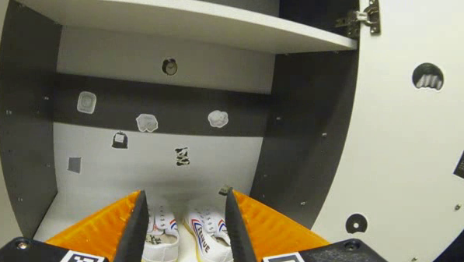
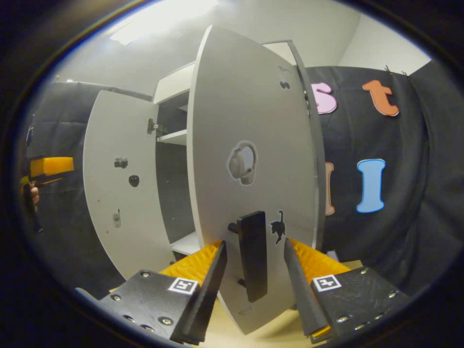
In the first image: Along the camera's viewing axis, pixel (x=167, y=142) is 0.538 meters out.
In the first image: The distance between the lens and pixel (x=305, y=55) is 0.471 meters.
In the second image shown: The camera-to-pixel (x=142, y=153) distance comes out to 0.455 meters.
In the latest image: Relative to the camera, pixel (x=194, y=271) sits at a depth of 0.086 meters.
